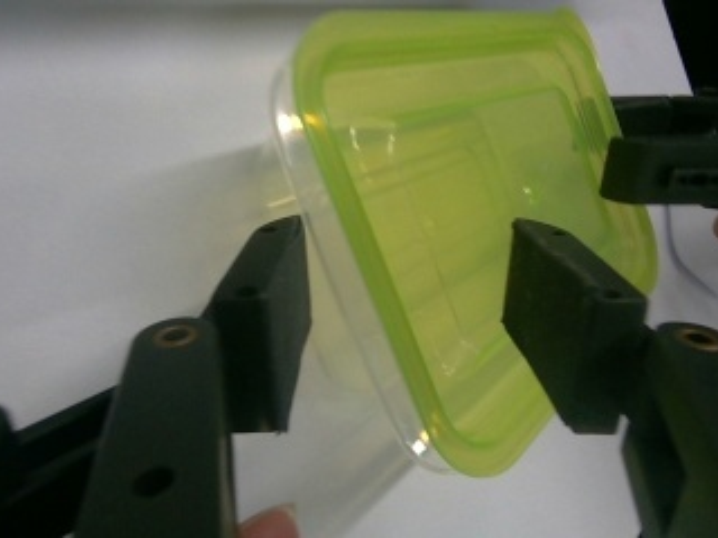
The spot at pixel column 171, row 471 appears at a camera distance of 2.0 in.
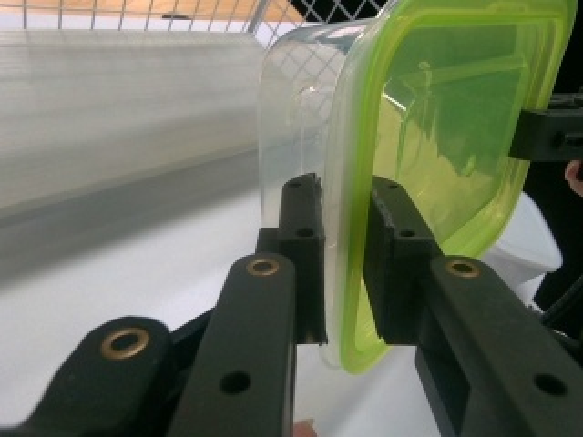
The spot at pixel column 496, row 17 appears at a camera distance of 5.5 in.
